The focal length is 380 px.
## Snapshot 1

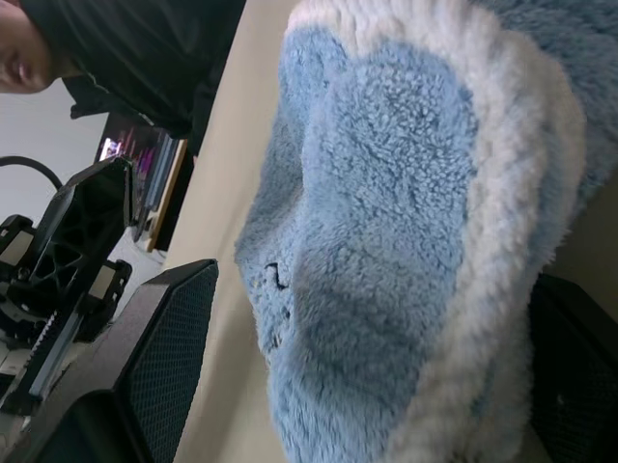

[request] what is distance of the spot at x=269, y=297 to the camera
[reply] Seen from the camera, the spot at x=269, y=297 lies at a depth of 4 inches.
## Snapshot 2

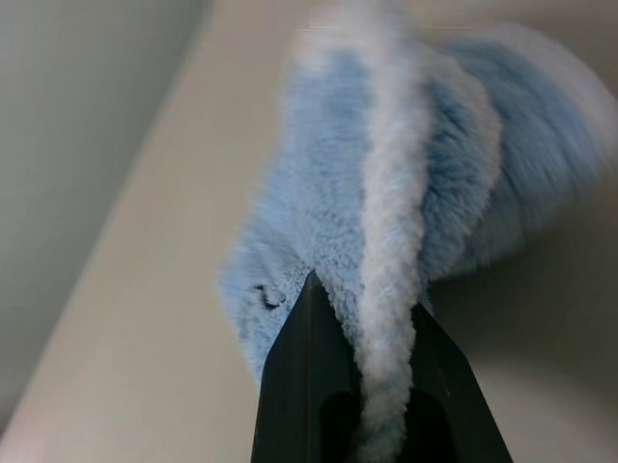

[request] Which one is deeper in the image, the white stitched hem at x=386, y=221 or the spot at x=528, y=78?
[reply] Of the pair the spot at x=528, y=78 and the white stitched hem at x=386, y=221, the one farther out is the spot at x=528, y=78.
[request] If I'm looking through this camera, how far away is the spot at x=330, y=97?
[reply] The scene depth at the spot at x=330, y=97 is 3 inches.
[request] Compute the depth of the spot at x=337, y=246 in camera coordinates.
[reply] The spot at x=337, y=246 is at a depth of 3 inches.
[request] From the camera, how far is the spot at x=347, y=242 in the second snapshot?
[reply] The distance from the camera to the spot at x=347, y=242 in the second snapshot is 3 inches.
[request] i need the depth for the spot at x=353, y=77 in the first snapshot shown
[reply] The spot at x=353, y=77 in the first snapshot shown sits 3 inches from the camera.
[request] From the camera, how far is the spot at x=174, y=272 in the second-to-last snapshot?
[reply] The estimated depth of the spot at x=174, y=272 in the second-to-last snapshot from the camera is 3 inches.
